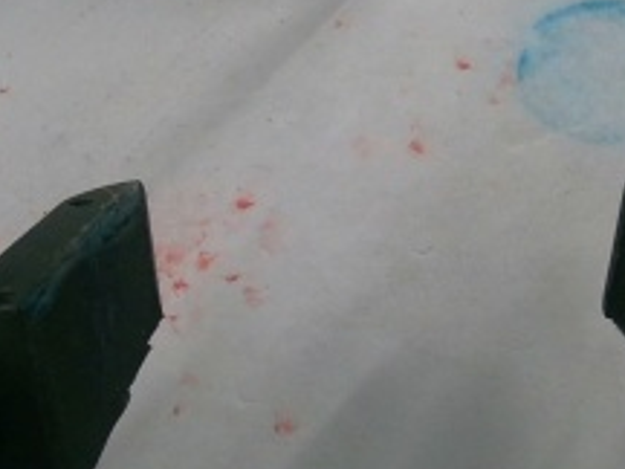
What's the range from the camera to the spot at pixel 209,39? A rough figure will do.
8 in
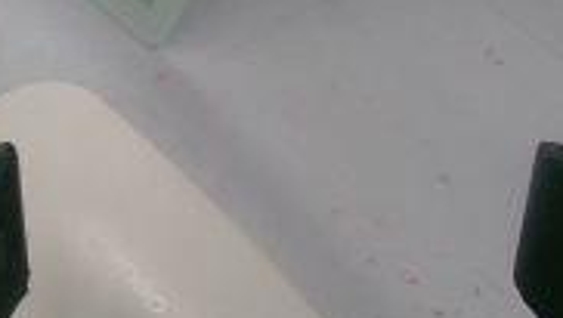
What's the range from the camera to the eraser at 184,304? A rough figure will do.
7 in
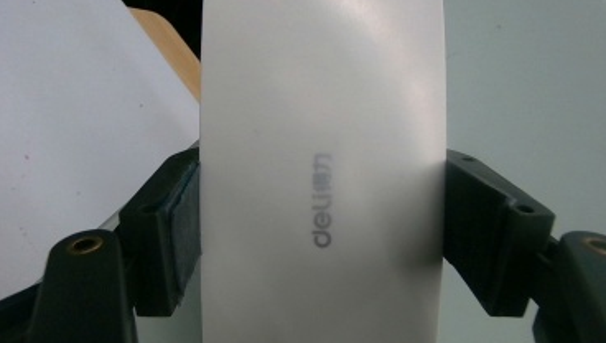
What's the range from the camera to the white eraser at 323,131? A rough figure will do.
3 in
